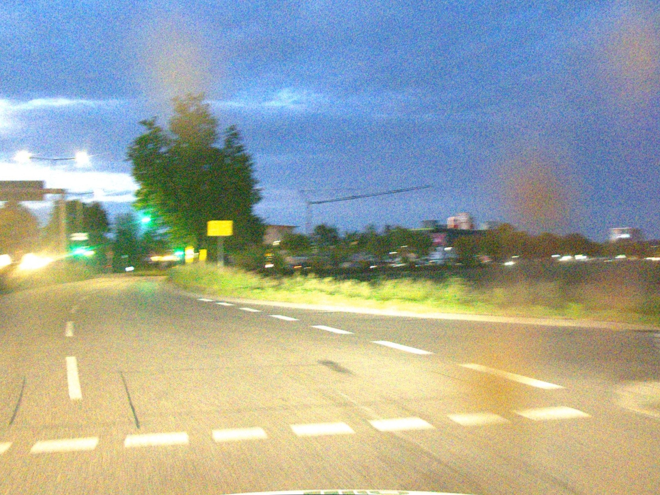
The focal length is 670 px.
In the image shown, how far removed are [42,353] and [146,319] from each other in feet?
18.3

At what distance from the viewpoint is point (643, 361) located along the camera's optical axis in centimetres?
892

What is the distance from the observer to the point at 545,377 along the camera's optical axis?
25.7 ft

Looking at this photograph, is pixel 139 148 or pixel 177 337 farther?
pixel 139 148

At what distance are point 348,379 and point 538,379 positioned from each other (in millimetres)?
2225

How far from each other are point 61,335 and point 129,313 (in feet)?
17.3

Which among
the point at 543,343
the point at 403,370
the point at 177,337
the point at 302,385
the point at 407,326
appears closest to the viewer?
the point at 302,385

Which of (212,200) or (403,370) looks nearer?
(403,370)

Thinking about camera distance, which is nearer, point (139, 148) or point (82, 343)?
point (82, 343)

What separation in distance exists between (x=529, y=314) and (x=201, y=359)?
7.89m

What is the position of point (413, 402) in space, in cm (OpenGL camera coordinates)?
(84, -149, -674)

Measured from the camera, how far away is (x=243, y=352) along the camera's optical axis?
10356 mm

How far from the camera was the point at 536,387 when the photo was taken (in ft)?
23.9

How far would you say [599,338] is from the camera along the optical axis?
37.1ft

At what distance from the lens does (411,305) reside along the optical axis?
16.6 m

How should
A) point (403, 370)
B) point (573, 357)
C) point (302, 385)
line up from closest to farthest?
point (302, 385) → point (403, 370) → point (573, 357)

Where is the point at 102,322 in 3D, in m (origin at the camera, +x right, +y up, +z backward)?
(-5.29, -1.67, -15.42)

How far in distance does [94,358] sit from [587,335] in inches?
326

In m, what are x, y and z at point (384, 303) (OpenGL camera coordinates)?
(1.42, -1.40, -17.38)

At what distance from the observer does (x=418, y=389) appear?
7355 millimetres

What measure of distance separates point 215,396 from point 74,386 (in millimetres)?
1840

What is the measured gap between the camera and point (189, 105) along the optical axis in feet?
143

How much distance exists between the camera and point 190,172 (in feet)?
127
